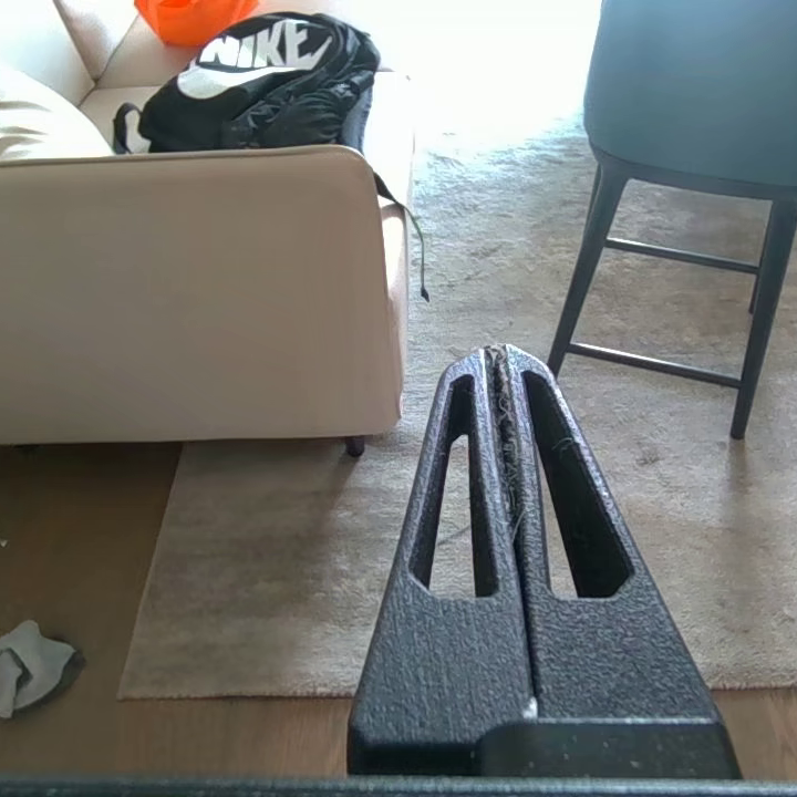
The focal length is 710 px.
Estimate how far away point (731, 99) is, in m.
0.899
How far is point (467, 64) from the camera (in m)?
2.286
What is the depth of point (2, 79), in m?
1.075
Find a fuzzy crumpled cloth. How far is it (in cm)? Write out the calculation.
Location: (22, 669)
Endpoints: (6, 633), (42, 699)
Span in pixels = √((42 − 6)² + (699 − 633)²) = 75 px
Actual span ≈ 11.3 cm
Distance = focal length × actual span / span in pixels = 710 × 11.3 / 75 = 107.0 cm
